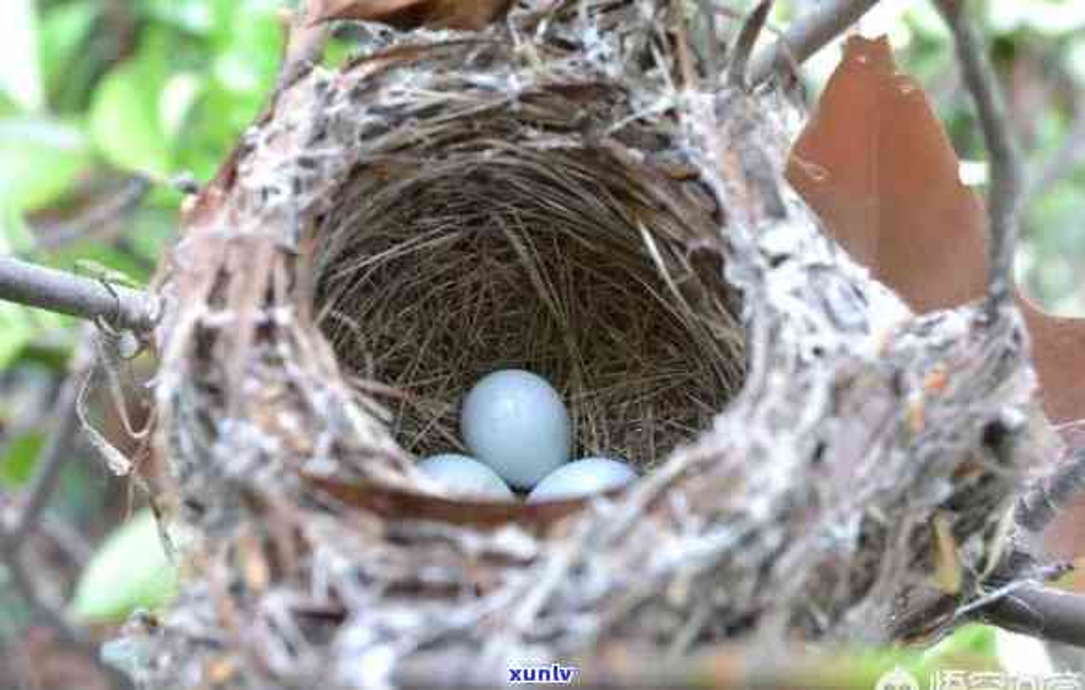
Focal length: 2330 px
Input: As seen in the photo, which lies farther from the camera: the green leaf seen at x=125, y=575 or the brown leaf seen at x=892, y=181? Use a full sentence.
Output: Depth comparison of the green leaf seen at x=125, y=575 and the brown leaf seen at x=892, y=181: the farther is the green leaf.
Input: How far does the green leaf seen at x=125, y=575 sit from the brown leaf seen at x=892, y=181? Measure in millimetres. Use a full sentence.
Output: The direct distance between the brown leaf seen at x=892, y=181 and the green leaf seen at x=125, y=575 works out to 166 mm.
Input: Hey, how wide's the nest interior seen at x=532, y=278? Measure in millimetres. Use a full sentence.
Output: A gripper closing on the nest interior seen at x=532, y=278 needs an opening of about 51 mm.
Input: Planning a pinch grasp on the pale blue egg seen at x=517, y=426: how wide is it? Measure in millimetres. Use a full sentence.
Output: The width across the pale blue egg seen at x=517, y=426 works out to 16 mm.
